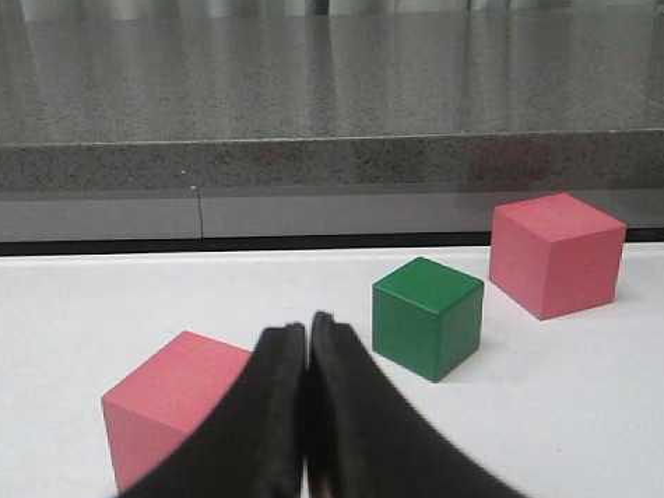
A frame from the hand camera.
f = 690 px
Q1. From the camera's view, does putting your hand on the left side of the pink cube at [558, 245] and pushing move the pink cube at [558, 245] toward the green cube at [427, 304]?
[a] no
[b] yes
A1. a

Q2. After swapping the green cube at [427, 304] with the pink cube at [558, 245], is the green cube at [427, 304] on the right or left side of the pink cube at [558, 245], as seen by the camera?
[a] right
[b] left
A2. a

